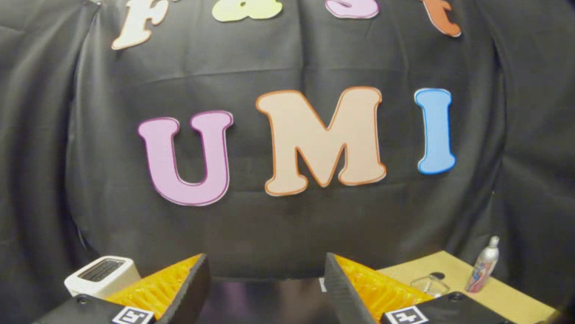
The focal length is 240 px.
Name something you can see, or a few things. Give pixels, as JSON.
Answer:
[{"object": "small spray bottle", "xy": [484, 265]}, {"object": "wooden table", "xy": [507, 299]}]

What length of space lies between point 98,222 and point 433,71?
1305 millimetres

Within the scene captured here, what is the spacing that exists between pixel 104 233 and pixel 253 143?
65.4 centimetres

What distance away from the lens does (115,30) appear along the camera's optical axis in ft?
1.94

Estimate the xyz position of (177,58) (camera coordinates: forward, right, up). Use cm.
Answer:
(61.5, -32.7, 35.9)

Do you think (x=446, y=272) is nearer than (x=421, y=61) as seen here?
Yes

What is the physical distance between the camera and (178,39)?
61.0 centimetres

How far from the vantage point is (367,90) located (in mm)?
646

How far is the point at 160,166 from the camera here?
2.089 ft

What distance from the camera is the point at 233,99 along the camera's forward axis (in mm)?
632

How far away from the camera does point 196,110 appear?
63.0cm

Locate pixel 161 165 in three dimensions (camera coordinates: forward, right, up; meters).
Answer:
(0.637, -0.362, -0.013)

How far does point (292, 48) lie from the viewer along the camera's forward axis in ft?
2.06

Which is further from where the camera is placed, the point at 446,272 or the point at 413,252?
the point at 413,252

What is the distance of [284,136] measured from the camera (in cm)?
64.4

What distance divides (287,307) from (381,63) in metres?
0.81

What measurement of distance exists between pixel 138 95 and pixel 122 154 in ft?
0.71
